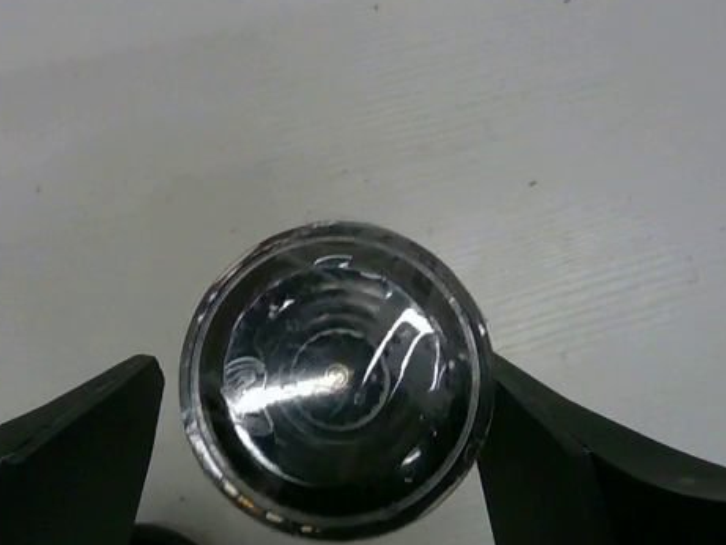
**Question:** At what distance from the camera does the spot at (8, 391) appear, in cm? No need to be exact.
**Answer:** approx. 25 centimeters

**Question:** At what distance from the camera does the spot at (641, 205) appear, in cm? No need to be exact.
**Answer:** approx. 26 centimeters

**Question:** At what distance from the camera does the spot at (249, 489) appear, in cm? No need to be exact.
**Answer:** approx. 12 centimeters

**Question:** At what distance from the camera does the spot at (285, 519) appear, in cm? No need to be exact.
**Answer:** approx. 12 centimeters

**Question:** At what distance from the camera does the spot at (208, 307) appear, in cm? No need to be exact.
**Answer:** approx. 13 centimeters

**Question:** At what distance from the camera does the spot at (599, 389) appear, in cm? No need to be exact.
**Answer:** approx. 25 centimeters

